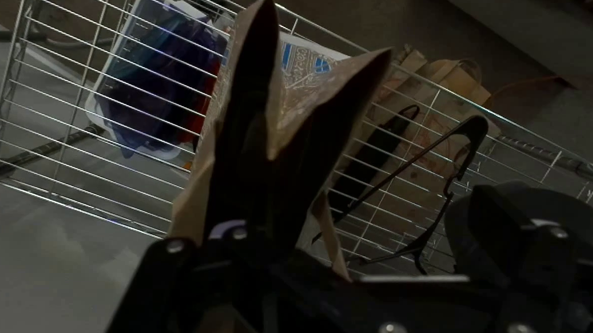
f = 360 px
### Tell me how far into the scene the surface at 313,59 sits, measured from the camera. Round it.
19 in

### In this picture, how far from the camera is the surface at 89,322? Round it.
24 in

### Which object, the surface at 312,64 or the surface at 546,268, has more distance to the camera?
the surface at 312,64

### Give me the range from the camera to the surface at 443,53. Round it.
61 in

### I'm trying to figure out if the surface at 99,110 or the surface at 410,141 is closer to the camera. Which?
the surface at 99,110

